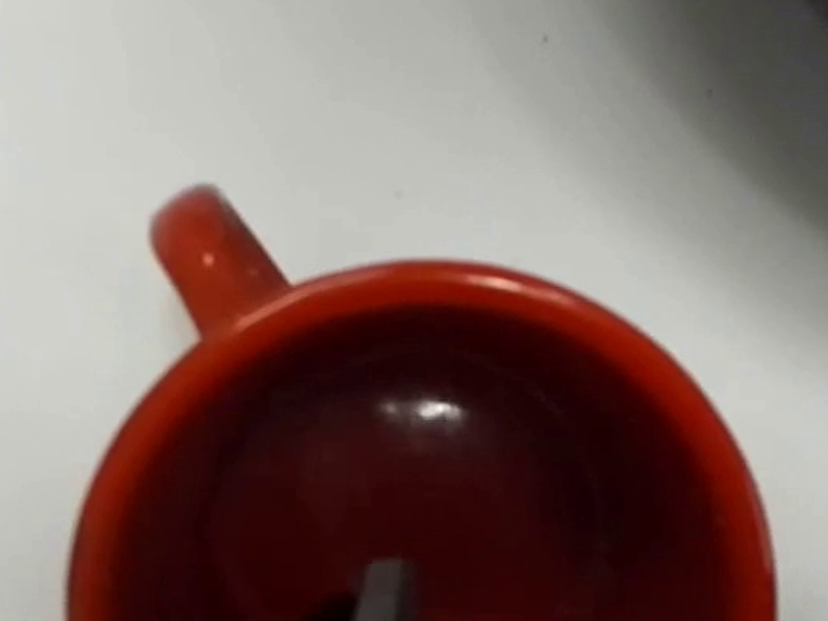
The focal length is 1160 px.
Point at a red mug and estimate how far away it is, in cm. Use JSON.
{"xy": [436, 490], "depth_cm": 21.2}
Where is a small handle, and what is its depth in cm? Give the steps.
Position in the image: (212, 255)
Edges: (168, 280), (250, 232)
Apparent size = sqrt((250 - 168)**2 + (280 - 232)**2) = 95 px
True size ~ 1.4 cm
Depth = focal length * true size / apparent size = 1160 * 1.4 / 95 = 17.1 cm
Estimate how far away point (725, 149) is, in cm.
22.3
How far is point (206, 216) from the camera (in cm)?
17.1
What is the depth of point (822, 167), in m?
0.224
